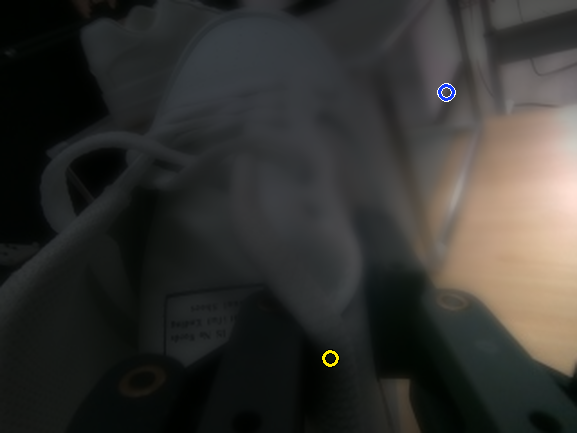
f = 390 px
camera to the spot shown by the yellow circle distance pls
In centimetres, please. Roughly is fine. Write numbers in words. Seven centimetres
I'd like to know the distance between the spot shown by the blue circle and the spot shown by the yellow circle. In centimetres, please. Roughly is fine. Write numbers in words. Two hundred twenty centimetres
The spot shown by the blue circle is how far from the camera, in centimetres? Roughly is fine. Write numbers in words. Two hundred centimetres
